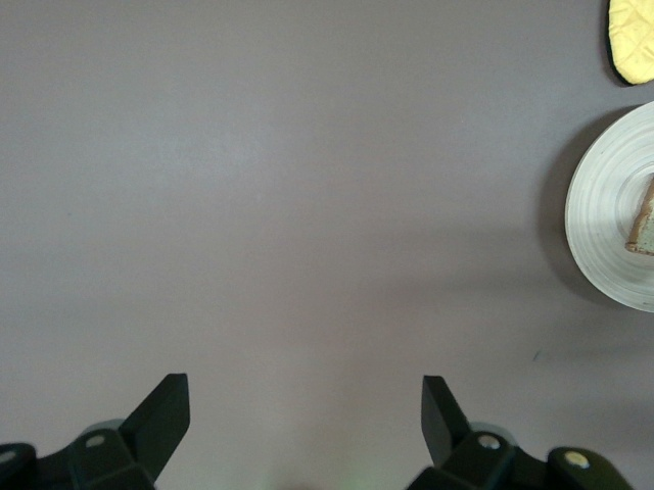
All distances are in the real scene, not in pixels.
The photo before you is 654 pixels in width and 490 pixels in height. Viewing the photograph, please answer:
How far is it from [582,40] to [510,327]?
0.42 m

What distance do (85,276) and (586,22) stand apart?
2.687ft

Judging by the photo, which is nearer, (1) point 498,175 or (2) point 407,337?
(1) point 498,175

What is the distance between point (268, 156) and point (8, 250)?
43.5 centimetres

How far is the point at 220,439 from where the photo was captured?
65.7 cm

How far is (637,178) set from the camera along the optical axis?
0.55 m

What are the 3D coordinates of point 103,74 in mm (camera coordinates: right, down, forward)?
(-327, -253, 566)

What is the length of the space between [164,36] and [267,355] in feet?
1.63

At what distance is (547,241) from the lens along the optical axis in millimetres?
591

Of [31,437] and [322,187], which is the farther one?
[31,437]

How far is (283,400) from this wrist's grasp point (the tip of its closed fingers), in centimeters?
51.6

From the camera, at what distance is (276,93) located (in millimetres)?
565

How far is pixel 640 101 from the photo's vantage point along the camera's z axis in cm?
55.5

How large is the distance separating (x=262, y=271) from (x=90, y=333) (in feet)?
0.98

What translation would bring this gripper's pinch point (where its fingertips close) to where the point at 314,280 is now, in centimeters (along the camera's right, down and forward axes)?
(-1.4, -1.5, 44.3)

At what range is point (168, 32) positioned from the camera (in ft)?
1.82

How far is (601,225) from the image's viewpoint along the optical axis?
21.86 inches

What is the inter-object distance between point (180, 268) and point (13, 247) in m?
0.26

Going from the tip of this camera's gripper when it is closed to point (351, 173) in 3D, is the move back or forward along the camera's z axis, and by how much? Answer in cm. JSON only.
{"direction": "forward", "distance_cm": 41.6}

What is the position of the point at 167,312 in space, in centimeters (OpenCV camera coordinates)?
(-25.7, 10.0, 62.3)

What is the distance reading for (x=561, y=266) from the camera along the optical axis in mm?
596

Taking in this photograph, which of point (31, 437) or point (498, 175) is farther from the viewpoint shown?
point (31, 437)

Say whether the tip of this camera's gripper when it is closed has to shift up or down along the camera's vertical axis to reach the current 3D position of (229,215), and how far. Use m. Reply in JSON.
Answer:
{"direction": "up", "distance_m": 0.113}

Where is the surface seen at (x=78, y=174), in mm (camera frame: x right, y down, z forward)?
(-379, -114, 590)

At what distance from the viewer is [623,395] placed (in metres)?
0.63
